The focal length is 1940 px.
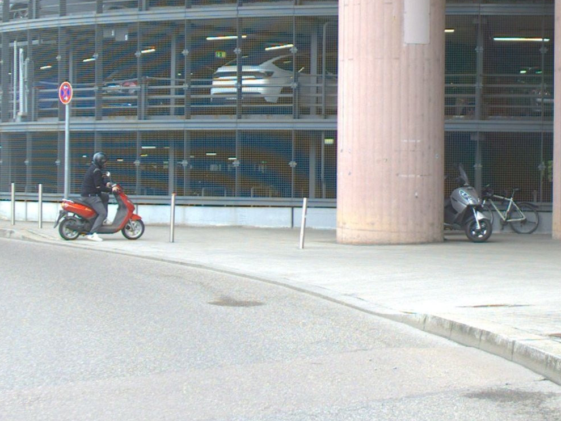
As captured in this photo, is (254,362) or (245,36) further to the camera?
(245,36)

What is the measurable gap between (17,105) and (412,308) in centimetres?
3139

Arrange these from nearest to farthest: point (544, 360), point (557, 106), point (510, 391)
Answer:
point (510, 391), point (544, 360), point (557, 106)

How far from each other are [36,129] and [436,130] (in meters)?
17.3

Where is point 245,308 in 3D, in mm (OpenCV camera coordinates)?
(-377, 1066, 21258)

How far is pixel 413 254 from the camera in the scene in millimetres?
31996

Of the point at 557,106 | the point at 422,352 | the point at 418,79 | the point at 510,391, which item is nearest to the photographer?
the point at 510,391

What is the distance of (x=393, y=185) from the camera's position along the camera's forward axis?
1398 inches

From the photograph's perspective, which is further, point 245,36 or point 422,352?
point 245,36

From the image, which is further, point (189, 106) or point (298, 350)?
point (189, 106)

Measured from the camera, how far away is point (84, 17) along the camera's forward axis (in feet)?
160

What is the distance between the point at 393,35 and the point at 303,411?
24079mm

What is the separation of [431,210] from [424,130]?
1.46 meters

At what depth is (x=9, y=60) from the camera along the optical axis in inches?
2024

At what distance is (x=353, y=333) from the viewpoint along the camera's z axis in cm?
1784

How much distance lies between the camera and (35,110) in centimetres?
5019

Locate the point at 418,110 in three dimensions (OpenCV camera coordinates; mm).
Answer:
(2529, -1818, 35488)

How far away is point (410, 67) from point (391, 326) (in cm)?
1729

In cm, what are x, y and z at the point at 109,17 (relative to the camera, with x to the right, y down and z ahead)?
(-419, -472, 4768)

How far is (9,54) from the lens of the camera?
51.5m

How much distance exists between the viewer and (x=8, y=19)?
52.3 meters

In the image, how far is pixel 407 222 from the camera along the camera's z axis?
35483 millimetres

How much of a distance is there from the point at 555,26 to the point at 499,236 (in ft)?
40.3
